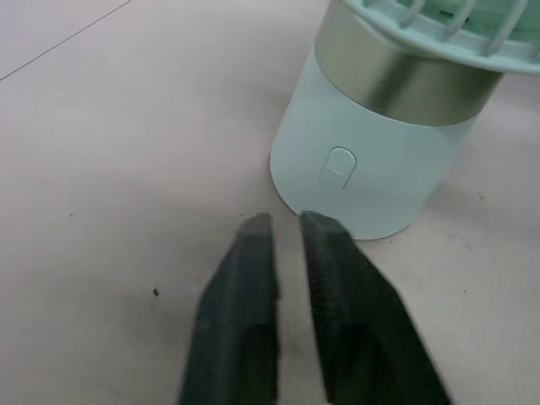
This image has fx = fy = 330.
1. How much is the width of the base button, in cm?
Roughly 1.0 centimeters
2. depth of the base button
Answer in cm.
Roughly 12.0 centimeters
